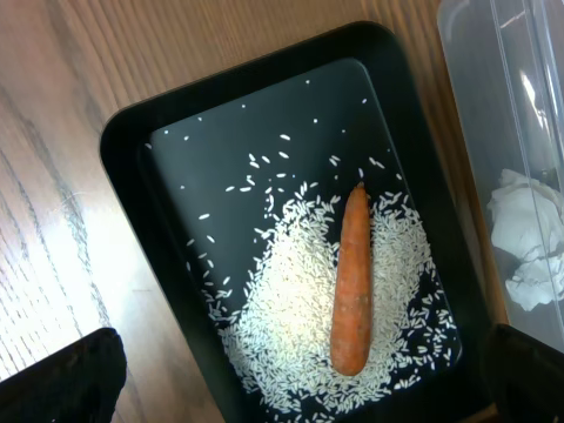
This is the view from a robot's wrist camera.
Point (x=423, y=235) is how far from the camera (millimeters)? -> 279 mm
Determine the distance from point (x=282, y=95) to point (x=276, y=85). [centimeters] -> 0.8 cm
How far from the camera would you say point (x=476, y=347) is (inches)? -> 11.0 in
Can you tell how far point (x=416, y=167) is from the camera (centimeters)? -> 25.9 cm
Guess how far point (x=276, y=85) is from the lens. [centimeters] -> 25.8 cm
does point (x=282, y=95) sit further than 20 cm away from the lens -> yes
